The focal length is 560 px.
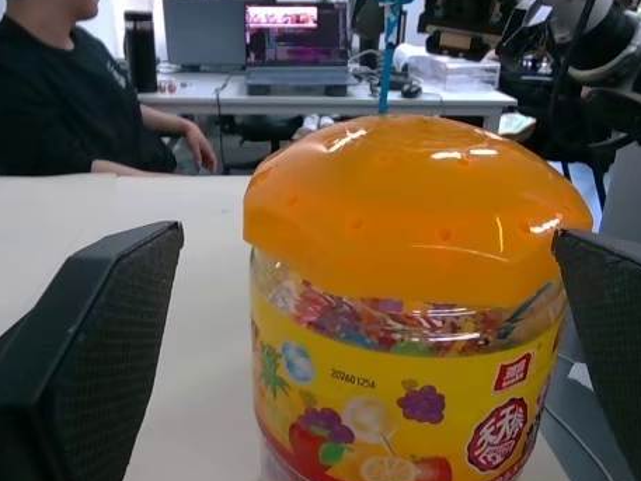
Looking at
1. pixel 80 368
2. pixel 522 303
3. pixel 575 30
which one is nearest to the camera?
pixel 80 368

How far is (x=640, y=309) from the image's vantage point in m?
0.075

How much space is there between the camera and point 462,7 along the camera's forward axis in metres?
0.349

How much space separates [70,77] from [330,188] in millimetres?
1119

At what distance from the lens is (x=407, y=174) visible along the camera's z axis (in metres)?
0.198

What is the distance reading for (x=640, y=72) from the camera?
1.331ft

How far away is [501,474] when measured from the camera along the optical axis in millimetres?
228

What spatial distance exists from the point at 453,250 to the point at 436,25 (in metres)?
0.241

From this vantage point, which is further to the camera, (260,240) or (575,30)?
(575,30)

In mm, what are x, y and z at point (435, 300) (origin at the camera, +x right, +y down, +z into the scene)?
(38, 20, 183)

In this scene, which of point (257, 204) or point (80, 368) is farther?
point (257, 204)

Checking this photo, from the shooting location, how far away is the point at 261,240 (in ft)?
0.715

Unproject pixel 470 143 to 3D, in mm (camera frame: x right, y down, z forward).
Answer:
(59, -38, 214)

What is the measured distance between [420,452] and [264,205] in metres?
0.111

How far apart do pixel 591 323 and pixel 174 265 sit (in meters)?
0.071

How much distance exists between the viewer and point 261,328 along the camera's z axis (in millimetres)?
233

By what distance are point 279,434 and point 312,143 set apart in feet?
0.414

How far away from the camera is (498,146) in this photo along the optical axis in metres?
0.214

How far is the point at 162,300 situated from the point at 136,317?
0.013m

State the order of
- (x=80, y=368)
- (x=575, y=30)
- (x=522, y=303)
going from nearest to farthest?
(x=80, y=368), (x=522, y=303), (x=575, y=30)

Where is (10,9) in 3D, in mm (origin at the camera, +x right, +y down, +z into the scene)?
(-621, -464, 1084)

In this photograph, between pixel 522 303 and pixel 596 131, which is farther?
pixel 596 131

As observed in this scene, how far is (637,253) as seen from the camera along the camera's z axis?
8.1 cm
